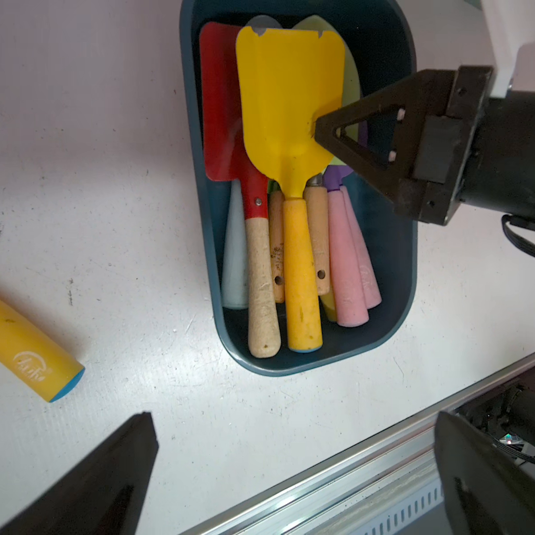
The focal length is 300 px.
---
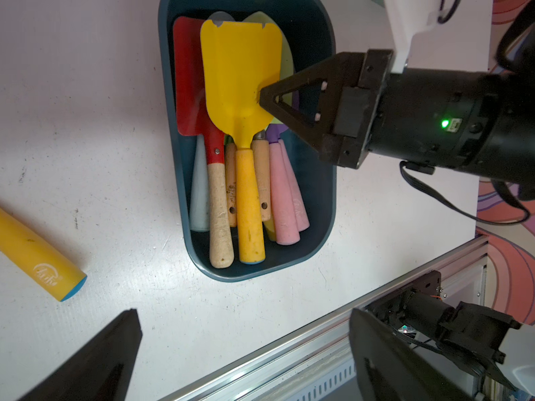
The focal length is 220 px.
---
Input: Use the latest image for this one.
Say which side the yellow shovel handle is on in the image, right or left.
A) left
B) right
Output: A)
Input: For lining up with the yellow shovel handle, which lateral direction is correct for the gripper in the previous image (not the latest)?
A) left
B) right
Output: A)
